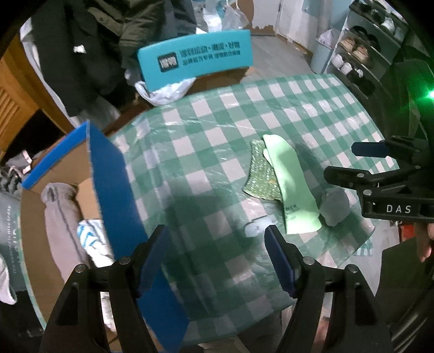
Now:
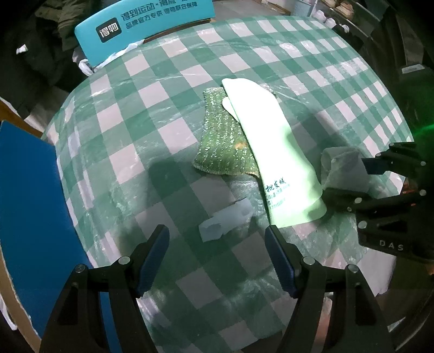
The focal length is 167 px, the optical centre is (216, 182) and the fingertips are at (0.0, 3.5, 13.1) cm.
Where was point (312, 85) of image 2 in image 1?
[322, 141]
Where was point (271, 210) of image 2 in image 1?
[287, 222]
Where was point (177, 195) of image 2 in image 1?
[232, 207]
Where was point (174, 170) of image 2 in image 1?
[231, 192]
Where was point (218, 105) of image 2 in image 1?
[260, 154]
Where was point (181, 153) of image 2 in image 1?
[235, 182]
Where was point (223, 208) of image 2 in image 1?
[259, 218]
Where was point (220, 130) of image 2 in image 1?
[261, 171]
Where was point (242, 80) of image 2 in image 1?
[275, 137]
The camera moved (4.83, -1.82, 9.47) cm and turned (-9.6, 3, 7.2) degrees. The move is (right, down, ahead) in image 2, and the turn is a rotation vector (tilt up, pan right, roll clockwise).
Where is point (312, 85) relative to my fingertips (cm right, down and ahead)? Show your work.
Match in image 1: (322, 141)
Lens distortion: too large to triangulate
Depth by eye ≈ 18.6 cm
Right of the camera ≈ 14.4 cm
Down from the camera ≈ -14.4 cm
Offset = (right, down, depth) - fingertips = (14.4, -14.4, 18.6) - (0.0, 3.5, 13.1) = (14.4, -17.9, 5.5) cm
Between the fingers? no
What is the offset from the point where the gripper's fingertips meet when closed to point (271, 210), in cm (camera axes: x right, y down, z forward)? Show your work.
Match in image 1: (287, 222)
Lens distortion: small
Without the rotation = (287, 222) rotated by (9.6, -3, -7.2) degrees = (278, 185)
Disparity in y = 185 - 210 = -25 px
Pixels from centre = 185 - 182 = 3 px
Depth = (focal length × move down - pixels from centre × move ahead) / disparity = (167 × (-1.82) - 3 × 9.47) / (-25) = (-303.94 - 28.41) / (-25) = -332.35 / (-25) = 13.3 cm
Right of the camera ≈ 4.7 cm
Down from the camera ≈ 2.3 cm
Offset = (right, down, depth) - fingertips = (4.7, 2.3, 13.3) - (0.0, 3.5, 13.1) = (4.7, -1.2, 0.2) cm
Between the fingers? maybe
